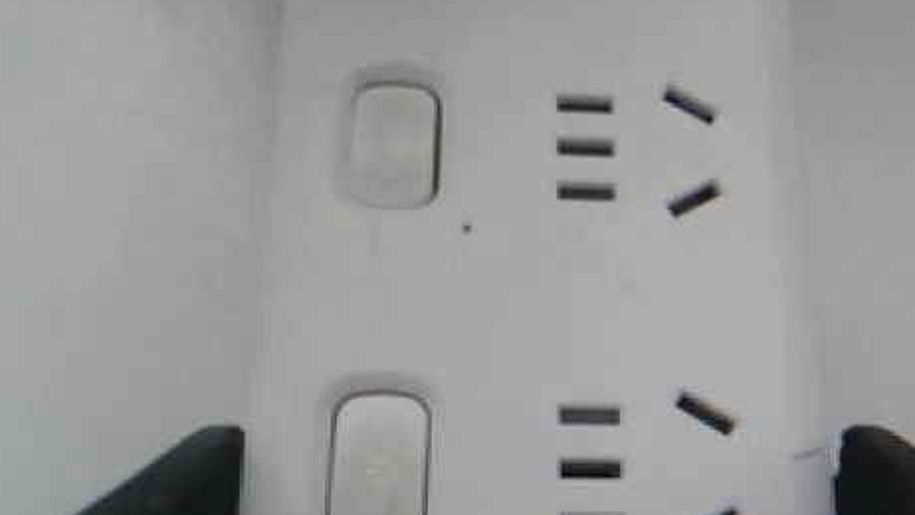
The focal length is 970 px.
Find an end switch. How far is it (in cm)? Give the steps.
Pixel: (379, 468)
Edges: (329, 470), (426, 474)
Span in the image = √((426 - 329)² + (474 - 470)²) = 97 px
True span ≈ 1.1 cm
Distance from the camera = focal length · true span / span in the image = 970 · 1.1 / 97 = 11.0 cm
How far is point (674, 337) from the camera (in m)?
0.120
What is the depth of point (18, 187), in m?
0.147
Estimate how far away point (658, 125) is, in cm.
12.8
